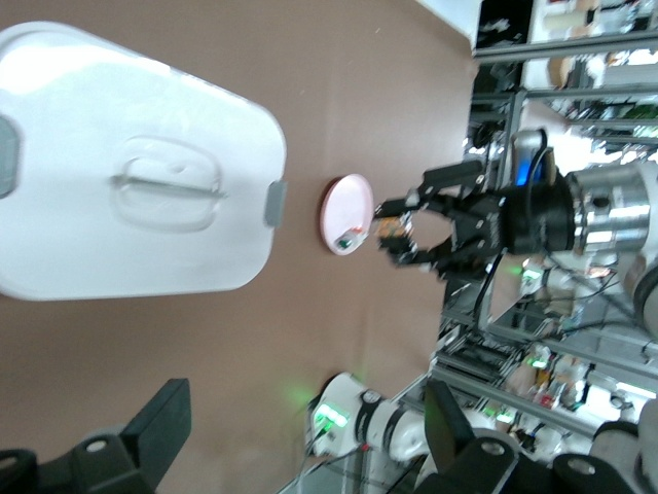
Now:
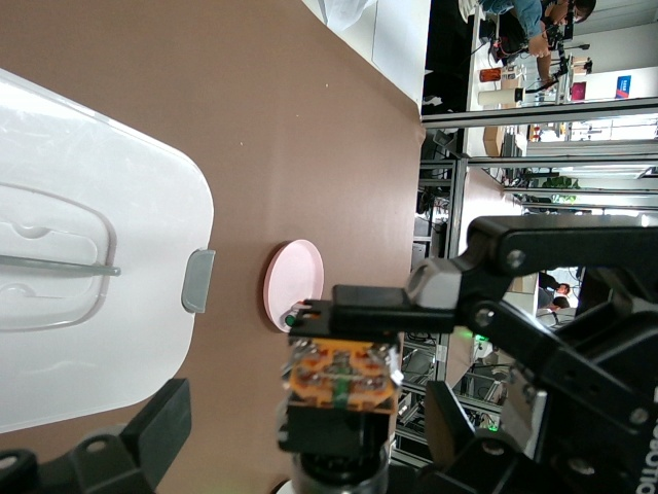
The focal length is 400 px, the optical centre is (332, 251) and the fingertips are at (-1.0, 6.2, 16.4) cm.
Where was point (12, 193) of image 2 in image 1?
[164, 144]
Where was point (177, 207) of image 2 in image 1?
[260, 149]
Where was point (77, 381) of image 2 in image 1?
[201, 268]
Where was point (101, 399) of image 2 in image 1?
[213, 283]
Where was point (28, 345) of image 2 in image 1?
[175, 242]
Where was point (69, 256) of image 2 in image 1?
[195, 185]
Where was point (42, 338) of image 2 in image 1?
[182, 238]
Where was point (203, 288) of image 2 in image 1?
[278, 210]
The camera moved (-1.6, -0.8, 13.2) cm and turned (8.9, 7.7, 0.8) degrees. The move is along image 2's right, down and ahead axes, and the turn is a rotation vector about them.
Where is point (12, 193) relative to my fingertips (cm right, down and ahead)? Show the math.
Same point in image 1: (164, 144)
Lens distortion: small
With the camera's turn undone = (164, 144) rotated by (-8.9, -7.7, -0.8) degrees = (102, 206)
Shift in x = 102 - 12 = 90 px
Pixels from centre = 102 - 332 = -230 px
Depth = (focal length × move right - pixels from centre × move ahead) / shift = (400 × (-1.6) - (-230) × 13.2) / 90 = (-640 - (-3036)) / 90 = 2396 / 90 = 26.6 cm
Right of the camera ≈ -21.5 cm
Down from the camera ≈ -3.9 cm
Offset = (right, down, depth) - fingertips = (-21.5, -3.9, 26.6) - (-1.0, 6.2, 16.4) = (-20.5, -10.1, 10.2) cm
If I closed now, would that point be between the fingertips? no
